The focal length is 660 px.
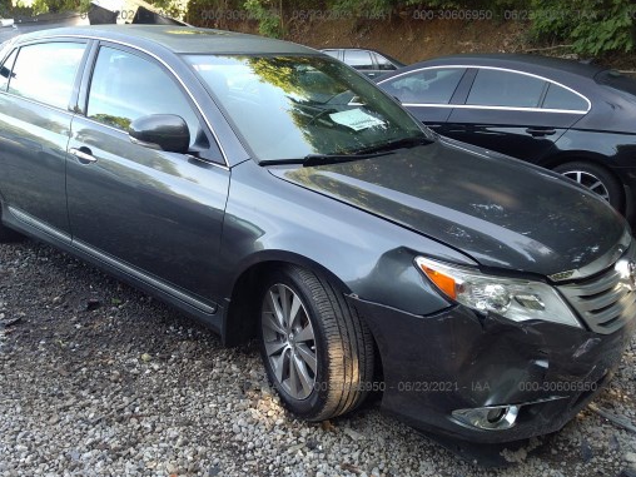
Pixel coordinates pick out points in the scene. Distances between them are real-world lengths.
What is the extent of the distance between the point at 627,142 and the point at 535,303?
334 centimetres

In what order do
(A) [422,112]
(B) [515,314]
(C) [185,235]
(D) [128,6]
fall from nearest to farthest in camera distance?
1. (B) [515,314]
2. (C) [185,235]
3. (A) [422,112]
4. (D) [128,6]

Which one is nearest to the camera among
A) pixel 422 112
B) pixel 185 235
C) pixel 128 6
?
pixel 185 235

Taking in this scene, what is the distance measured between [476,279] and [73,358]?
7.60 feet

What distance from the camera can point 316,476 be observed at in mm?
2838

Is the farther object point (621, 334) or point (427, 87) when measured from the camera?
point (427, 87)

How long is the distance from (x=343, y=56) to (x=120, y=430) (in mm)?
10463

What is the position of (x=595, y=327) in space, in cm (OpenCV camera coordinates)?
(112, 36, 272)

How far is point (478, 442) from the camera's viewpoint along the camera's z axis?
2701 mm

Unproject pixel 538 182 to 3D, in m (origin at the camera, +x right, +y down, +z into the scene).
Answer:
(1.13, -0.29, 3.44)

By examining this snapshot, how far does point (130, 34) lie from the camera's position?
399cm

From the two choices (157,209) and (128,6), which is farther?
(128,6)

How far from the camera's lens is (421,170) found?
3.36m

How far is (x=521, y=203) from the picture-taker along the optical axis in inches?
122

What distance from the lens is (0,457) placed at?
2876 millimetres

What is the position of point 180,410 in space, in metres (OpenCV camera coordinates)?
(-0.67, 0.84, 3.25)

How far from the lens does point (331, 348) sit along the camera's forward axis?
9.35 ft

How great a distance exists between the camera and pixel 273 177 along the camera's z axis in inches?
124

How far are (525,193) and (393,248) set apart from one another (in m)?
0.90

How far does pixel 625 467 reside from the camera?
115 inches

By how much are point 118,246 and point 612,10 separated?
10.6m

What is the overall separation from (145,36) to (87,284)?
68.8 inches
